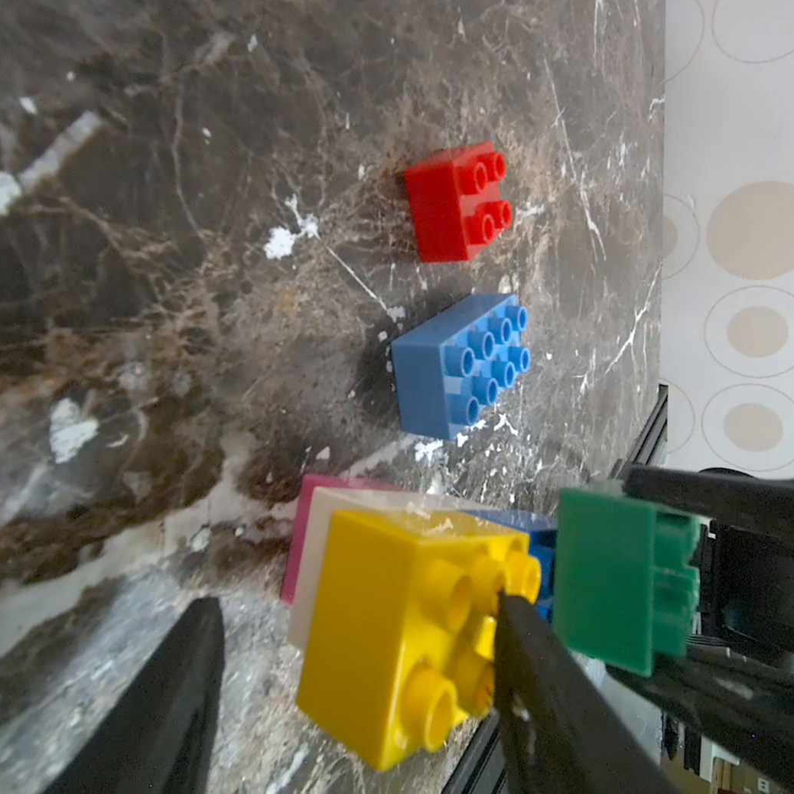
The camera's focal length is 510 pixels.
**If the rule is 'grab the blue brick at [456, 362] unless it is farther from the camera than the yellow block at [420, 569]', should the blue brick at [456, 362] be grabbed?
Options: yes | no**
no

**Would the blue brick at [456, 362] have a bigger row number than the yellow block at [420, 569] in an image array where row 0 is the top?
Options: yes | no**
no

